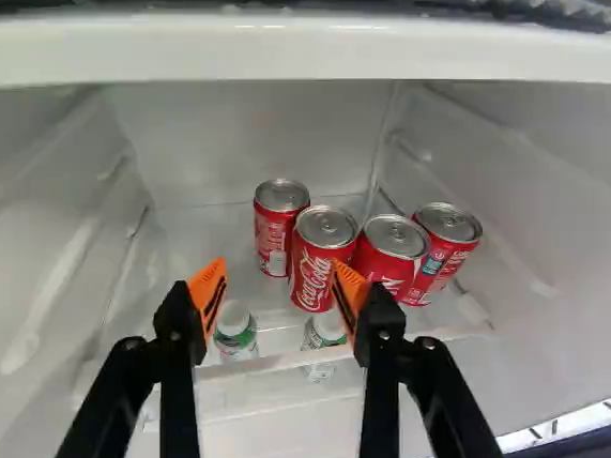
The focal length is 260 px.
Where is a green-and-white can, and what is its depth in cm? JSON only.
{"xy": [237, 325], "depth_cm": 30.0}
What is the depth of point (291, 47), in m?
0.079
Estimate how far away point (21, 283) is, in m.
0.168
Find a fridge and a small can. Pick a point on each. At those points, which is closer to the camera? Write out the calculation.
Fridge: pixel (108, 133), depth ≈ 29.3 cm
Small can: pixel (281, 198), depth ≈ 25.0 cm
Comparison: 25.0 < 29.3
Closer: small can
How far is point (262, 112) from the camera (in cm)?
35.0
